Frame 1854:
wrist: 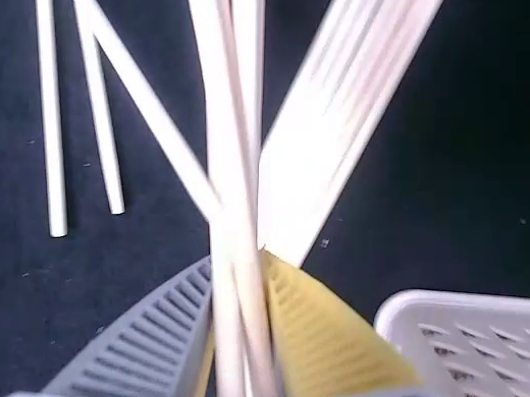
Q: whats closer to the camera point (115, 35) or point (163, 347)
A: Point (163, 347).
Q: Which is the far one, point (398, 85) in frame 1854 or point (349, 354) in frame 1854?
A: Point (398, 85) in frame 1854.
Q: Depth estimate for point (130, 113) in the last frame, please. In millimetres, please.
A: 204 mm.
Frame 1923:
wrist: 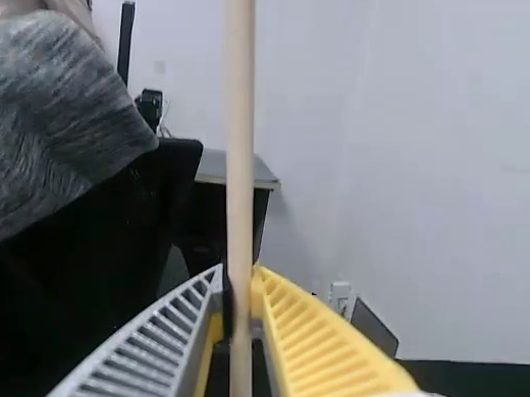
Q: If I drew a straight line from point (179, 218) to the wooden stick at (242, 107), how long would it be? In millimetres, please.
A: 485 mm.
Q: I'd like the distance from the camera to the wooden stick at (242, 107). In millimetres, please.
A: 114 mm.
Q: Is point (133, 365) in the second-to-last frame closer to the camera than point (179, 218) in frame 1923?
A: Yes.
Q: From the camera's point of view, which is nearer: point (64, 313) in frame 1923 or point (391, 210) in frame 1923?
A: Point (64, 313) in frame 1923.
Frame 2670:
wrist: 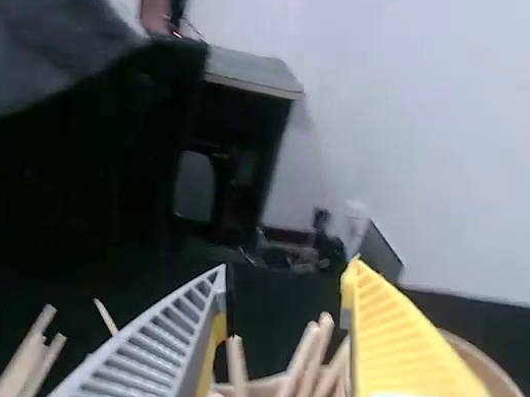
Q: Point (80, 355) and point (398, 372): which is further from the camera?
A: Point (80, 355).
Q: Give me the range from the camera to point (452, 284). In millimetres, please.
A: 1089 mm.
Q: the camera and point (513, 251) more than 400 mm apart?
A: Yes.
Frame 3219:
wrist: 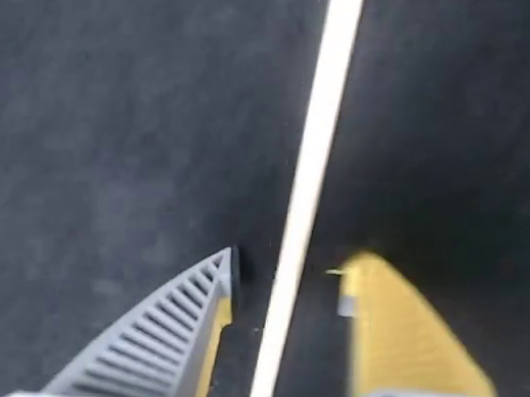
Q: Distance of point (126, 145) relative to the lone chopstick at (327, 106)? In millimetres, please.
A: 57 mm.
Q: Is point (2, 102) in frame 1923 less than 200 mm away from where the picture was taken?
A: No.
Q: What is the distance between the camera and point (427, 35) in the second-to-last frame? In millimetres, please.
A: 1199 mm.
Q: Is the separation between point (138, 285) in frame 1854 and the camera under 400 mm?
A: Yes.
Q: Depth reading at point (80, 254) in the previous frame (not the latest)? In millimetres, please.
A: 491 mm.
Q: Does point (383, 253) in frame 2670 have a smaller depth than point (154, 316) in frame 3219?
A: No.
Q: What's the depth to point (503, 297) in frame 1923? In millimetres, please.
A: 884 mm.
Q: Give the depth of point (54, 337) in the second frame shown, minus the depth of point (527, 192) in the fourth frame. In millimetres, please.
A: 414 mm.
